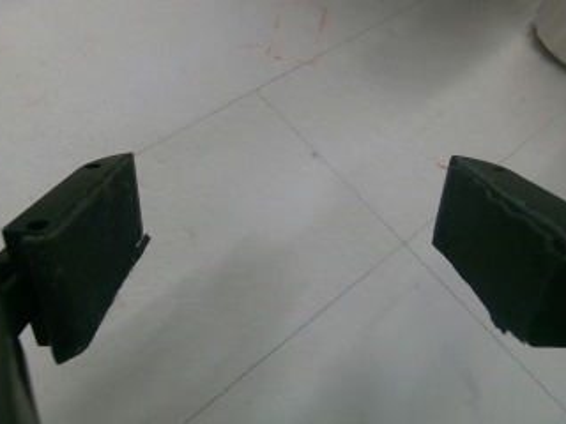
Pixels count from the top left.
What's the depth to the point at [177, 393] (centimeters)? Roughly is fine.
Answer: ~11 centimeters.
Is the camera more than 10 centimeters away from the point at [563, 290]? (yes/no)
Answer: No.
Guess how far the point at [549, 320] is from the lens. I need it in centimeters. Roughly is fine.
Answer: ~7 centimeters.
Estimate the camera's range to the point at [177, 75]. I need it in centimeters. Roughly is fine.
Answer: ~17 centimeters.
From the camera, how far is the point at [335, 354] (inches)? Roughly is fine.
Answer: ~5 inches.
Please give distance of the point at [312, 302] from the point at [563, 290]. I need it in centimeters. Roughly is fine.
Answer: ~8 centimeters.
